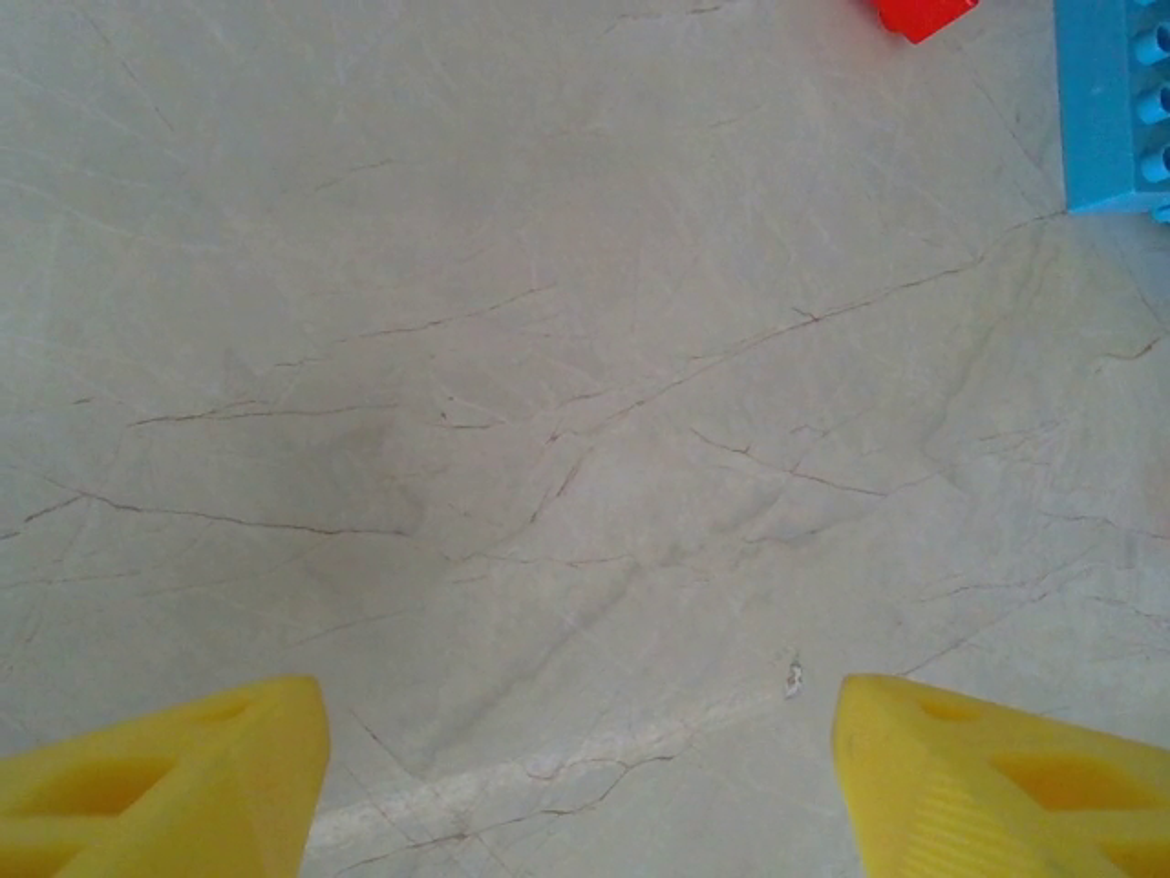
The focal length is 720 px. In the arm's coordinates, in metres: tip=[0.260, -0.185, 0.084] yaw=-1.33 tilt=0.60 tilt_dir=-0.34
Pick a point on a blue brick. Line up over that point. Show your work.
Blue brick: pixel (1110, 41)
Spot straight below the gripper: (469, 615)
Offset right in the picture: about 0.177 m
Offset up in the picture: about 0.150 m
Picture right, in the arm's axes = (cos(yaw), sin(yaw)) = (cos(-1.33), sin(-1.33)) = (0.238, -0.971)
Picture up, in the arm's axes = (-sin(yaw), cos(yaw)) = (0.971, 0.238)
Move = offset right * picture right + offset up * picture up = 0.177 * (0.238, -0.971) + 0.150 * (0.971, 0.238) = (0.188, -0.136) m
Target = tip + move = (0.260, -0.185) + (0.188, -0.136) = (0.448, -0.321) m
Distance to move = sqrt(0.188^2 + (-0.136)^2) = 0.232 m
Lined up before the move (within 0.02 m)? 0.232 >= 0.02, so no
